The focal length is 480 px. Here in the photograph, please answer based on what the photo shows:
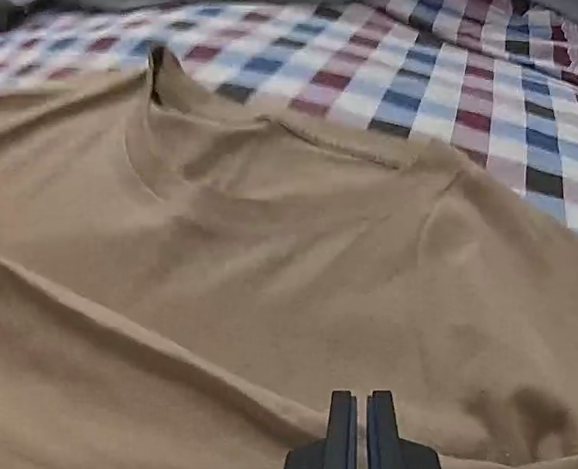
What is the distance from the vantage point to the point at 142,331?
0.156 metres

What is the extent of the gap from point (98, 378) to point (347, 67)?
10.88 inches

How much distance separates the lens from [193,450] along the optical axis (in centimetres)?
13.2

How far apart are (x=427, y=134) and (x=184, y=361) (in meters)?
0.202

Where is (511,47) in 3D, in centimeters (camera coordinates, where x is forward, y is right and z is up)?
(40.4, 20.9, 18.9)

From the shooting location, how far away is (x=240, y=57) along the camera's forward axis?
0.333 metres

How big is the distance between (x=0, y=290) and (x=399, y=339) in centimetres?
15.8

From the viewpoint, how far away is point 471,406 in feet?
0.482

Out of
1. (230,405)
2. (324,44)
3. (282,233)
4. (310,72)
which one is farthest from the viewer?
(324,44)

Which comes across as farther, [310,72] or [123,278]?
[310,72]

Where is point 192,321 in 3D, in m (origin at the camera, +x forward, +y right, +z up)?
(0.173, -0.037, -0.032)

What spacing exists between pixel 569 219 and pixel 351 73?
7.17 inches

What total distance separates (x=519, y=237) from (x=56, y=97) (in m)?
0.296

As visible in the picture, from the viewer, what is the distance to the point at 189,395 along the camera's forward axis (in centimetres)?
14.7

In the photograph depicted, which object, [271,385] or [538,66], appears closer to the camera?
[271,385]

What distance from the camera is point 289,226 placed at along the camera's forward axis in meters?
0.210

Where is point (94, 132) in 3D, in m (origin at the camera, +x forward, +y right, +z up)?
(0.258, -0.115, 0.061)

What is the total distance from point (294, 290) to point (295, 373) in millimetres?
37

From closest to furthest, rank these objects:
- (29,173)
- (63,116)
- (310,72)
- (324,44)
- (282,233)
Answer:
(282,233)
(29,173)
(63,116)
(310,72)
(324,44)

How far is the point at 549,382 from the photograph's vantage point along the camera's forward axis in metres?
0.140

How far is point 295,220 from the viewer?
0.212 meters

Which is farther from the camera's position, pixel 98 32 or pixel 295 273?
pixel 98 32

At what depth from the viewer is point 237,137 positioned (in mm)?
244
